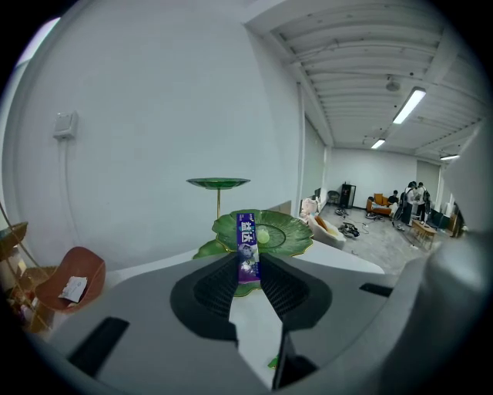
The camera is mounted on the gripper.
For the slim purple gum pack at (249, 269), is its width over 30 mm?
A) Yes
B) No
-> B)
Where along the depth axis is the slim purple gum pack at (249, 269), counting from the camera?
A) 101 mm
B) 33 mm
C) 19 mm
D) 58 mm
-> A)
